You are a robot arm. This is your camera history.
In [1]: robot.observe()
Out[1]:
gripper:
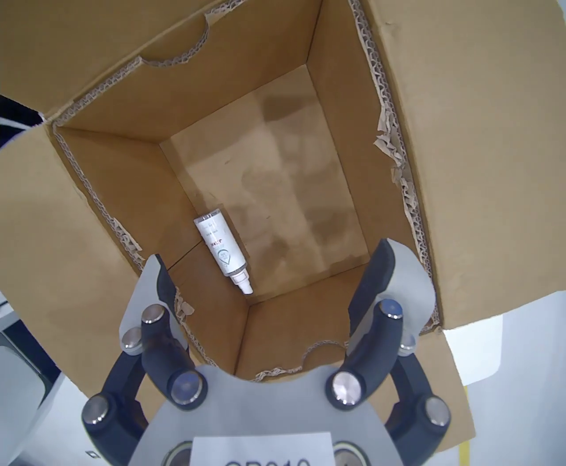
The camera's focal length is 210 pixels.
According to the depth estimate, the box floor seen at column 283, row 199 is 31.9 centimetres from the camera.
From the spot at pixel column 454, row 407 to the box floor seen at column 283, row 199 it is 30.4 centimetres.
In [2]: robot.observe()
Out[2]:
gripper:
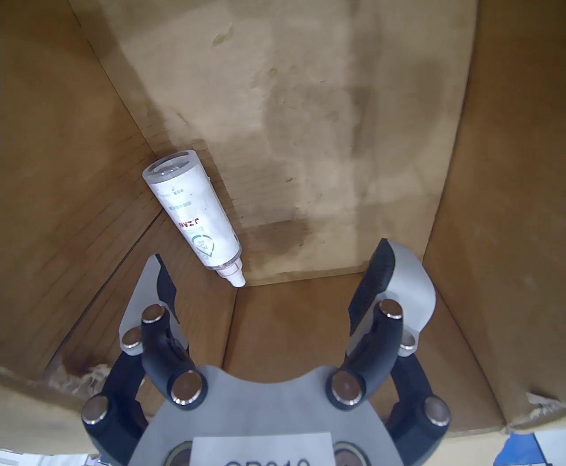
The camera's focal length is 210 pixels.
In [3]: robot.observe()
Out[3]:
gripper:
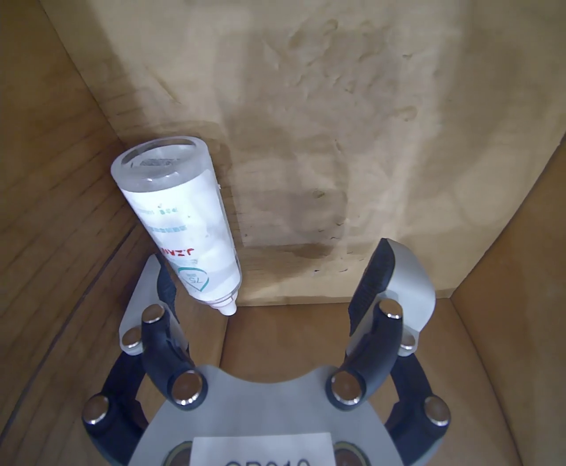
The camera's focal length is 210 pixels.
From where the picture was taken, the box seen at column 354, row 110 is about 10.0 centimetres away.
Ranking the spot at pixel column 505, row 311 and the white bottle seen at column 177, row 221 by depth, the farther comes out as the spot at pixel column 505, row 311.
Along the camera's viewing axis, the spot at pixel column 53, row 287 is 7.1 centimetres out.
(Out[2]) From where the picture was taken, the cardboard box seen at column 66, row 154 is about 10.4 centimetres away.
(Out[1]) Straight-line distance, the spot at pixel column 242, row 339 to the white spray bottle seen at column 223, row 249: 13.0 centimetres.
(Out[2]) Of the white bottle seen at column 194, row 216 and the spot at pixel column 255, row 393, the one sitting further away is the white bottle seen at column 194, row 216.
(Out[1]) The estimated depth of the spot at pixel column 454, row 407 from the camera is 19.3 centimetres.
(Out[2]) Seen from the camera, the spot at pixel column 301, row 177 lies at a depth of 17.8 centimetres.
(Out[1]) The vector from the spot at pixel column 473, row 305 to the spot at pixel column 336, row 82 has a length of 23.9 centimetres.
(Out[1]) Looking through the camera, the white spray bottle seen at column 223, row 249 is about 30.4 centimetres away.
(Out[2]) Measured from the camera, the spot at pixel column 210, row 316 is 21.2 centimetres away.
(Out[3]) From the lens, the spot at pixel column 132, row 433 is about 6.1 centimetres away.
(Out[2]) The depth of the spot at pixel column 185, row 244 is 19.0 centimetres.
